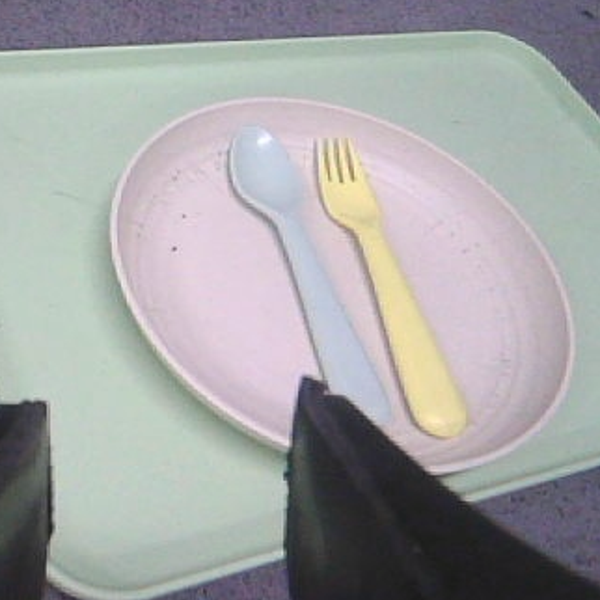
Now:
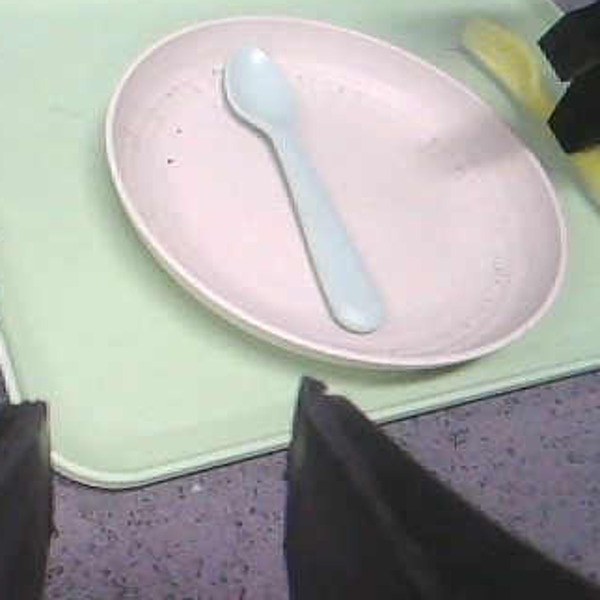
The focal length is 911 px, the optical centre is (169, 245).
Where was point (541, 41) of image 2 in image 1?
moved
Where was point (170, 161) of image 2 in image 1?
[174, 249]
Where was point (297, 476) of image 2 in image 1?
on the gripper
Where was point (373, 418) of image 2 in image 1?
hidden
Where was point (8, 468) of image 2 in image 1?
on the gripper
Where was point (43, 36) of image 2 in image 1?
[47, 115]
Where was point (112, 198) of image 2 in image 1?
[115, 288]
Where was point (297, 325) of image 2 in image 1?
hidden
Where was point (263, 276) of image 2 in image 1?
[267, 371]
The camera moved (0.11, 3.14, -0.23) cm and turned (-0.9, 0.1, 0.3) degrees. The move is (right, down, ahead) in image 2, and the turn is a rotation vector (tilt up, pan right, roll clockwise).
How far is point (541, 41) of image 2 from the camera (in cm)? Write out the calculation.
Same point in image 1: it moved, so can't triangulate
Depth by eye ≈ 36.1 cm
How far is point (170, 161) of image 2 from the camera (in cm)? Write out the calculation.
Same point in image 1: (174, 249)
Lens distortion: small
With the camera's turn undone = (174, 249) rotated by (0.9, -0.1, -0.3) degrees = (172, 235)
Disparity in y = 235 − 161 = 74 px
Pixels from centre = 235 − 245 = -10 px
Depth = (focal length × move down − pixels from centre × move ahead) / disparity = (911 × 3.14 − (-10) × (-0.23)) / 74 = (2860.54 − 2.3) / 74 = 2858.24 / 74 = 38.6 cm
